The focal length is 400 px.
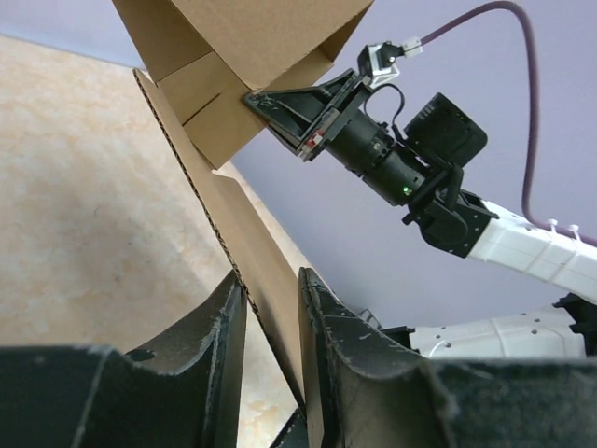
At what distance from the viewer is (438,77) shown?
778 millimetres

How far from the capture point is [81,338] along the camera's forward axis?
0.38m

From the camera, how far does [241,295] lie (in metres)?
0.13

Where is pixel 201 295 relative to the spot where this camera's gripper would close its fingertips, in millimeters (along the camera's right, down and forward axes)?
(-124, 80, 403)

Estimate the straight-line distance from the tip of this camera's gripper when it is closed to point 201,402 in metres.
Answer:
0.09

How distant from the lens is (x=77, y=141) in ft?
1.83

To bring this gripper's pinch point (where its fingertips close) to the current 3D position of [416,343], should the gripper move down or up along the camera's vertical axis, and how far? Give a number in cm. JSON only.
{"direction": "down", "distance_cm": 13.9}

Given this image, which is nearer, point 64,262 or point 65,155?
point 64,262

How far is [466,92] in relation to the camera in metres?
0.77

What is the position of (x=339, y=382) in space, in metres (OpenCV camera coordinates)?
(0.007, 0.027, 0.069)

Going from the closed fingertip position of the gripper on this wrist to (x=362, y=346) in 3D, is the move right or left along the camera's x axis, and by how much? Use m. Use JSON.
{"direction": "right", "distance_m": 0.022}

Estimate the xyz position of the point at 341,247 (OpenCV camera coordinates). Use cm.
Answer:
(9.5, 5.3, 91.1)

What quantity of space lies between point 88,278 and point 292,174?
22.21 inches

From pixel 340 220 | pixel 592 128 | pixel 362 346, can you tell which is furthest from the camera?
pixel 340 220

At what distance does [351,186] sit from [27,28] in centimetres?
65.6

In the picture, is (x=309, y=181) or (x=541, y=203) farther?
(x=309, y=181)

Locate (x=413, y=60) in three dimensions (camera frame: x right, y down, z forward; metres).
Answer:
(0.221, -0.316, 0.790)

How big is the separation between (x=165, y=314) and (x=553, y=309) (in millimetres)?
480

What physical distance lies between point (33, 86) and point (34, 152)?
0.15m

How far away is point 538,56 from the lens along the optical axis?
0.70 meters

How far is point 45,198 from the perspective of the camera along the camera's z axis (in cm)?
45.5

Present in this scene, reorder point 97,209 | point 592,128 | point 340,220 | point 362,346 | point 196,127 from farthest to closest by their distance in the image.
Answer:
point 340,220 > point 592,128 > point 97,209 > point 196,127 > point 362,346

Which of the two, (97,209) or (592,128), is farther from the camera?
(592,128)

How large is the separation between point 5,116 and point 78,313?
0.29 m

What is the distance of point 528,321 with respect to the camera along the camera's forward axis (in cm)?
51.4

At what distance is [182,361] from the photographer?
2.53 inches

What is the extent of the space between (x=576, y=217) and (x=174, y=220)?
68.6 cm
